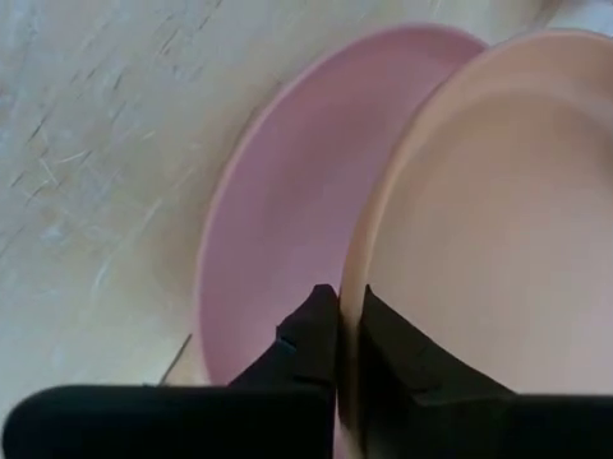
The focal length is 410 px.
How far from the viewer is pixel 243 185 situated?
6.21 inches

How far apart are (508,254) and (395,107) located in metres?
0.088

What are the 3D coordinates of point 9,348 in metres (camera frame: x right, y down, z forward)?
(-0.095, 0.038, 0.126)

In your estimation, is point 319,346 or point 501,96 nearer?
point 319,346

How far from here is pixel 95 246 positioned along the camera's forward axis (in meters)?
0.133

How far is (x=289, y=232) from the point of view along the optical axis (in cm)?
17.5

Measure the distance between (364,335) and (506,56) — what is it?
92 mm

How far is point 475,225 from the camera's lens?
12.9 centimetres

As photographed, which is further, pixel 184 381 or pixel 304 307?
pixel 184 381

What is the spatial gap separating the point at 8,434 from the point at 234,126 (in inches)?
5.04

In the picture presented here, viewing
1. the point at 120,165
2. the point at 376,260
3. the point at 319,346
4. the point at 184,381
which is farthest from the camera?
the point at 184,381

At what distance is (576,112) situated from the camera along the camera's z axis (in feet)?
0.471

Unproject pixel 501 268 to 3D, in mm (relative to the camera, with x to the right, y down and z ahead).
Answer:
(62, 13, 135)

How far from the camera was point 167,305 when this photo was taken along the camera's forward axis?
0.152 m

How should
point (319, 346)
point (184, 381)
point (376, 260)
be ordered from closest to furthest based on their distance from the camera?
point (319, 346) < point (376, 260) < point (184, 381)

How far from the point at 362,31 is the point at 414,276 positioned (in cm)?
10.9

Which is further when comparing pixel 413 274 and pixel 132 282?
pixel 132 282

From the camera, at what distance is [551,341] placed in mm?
145

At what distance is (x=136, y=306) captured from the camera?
146 mm

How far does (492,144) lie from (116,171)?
0.119 metres

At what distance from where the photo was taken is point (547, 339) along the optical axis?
14.4cm

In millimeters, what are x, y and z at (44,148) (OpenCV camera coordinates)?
(-78, -24, 119)

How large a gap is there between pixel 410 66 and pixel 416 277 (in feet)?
0.376
